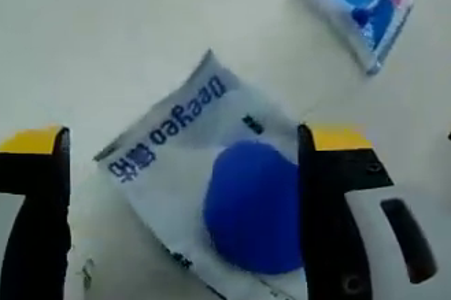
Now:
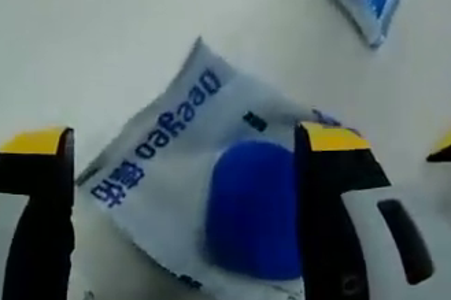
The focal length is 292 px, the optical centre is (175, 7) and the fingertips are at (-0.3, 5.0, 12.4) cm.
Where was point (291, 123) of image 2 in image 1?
[285, 131]
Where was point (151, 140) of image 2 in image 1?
[163, 128]
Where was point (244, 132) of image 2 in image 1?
[243, 133]
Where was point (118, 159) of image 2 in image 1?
[134, 141]
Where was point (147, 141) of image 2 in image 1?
[160, 129]
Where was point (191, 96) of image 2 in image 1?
[200, 95]
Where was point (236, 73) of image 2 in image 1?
[240, 83]
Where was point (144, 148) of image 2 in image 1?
[157, 134]
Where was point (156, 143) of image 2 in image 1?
[168, 131]
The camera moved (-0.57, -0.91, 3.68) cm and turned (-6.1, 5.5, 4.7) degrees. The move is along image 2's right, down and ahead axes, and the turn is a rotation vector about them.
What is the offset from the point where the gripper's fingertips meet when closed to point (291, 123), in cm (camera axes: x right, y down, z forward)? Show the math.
Match in image 1: (285, 131)
Lens distortion: noticeable, but triangulation still works here
Corrected for the turn = (285, 131) rotated by (6.1, -5.5, -4.7) degrees = (259, 85)
Disparity in y = 85 − 123 = -38 px
Pixels from centre = 85 − 7 = 78 px
Depth = (focal length × move down − pixels from centre × move ahead) ÷ disparity = (292 × (-0.91) − 78 × 3.68) ÷ (-38) = (-265.72 − 287.04) ÷ (-38) = -552.76 ÷ (-38) = 14.5 cm
Right of the camera ≈ 6.6 cm
Down from the camera ≈ 6.6 cm
From the fingertips = (right, down, depth) − fingertips = (6.6, 6.6, 14.5) − (-0.3, 5.0, 12.4) = (6.9, 1.6, 2.1) cm
Between the fingers? no
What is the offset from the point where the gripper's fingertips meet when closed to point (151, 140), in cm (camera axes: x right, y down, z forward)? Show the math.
Match in image 1: (163, 128)
Lens distortion: noticeable, but triangulation still works here
Corrected for the turn = (163, 128) rotated by (6.1, -5.5, -4.7) degrees = (144, 95)
Disparity in y = 95 − 140 = -45 px
Pixels from centre = 95 − 7 = 88 px
Depth = (focal length × move down − pixels from centre × move ahead) ÷ disparity = (292 × (-0.91) − 88 × 3.68) ÷ (-45) = (-265.72 − 323.84) ÷ (-45) = -589.56 ÷ (-45) = 13.1 cm
Right of the camera ≈ -1.1 cm
Down from the camera ≈ 6.5 cm
From the fingertips = (right, down, depth) − fingertips = (-1.1, 6.5, 13.1) − (-0.3, 5.0, 12.4) = (-0.8, 1.5, 0.7) cm
Between the fingers? maybe
